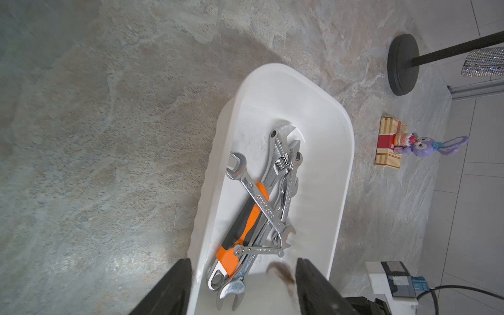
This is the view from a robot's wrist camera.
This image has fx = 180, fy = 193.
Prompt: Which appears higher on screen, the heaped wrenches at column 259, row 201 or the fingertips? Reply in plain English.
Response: The heaped wrenches at column 259, row 201 is higher in the image.

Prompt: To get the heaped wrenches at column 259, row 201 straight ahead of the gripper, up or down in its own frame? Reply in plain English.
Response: In the tool frame, pointing straight at the heaped wrenches at column 259, row 201 requires the gripper to move down.

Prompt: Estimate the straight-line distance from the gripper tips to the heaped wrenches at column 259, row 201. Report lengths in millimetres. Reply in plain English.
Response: The separation between the fingertips and the heaped wrenches at column 259, row 201 measures 110 millimetres.

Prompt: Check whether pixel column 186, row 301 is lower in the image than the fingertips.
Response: Yes.

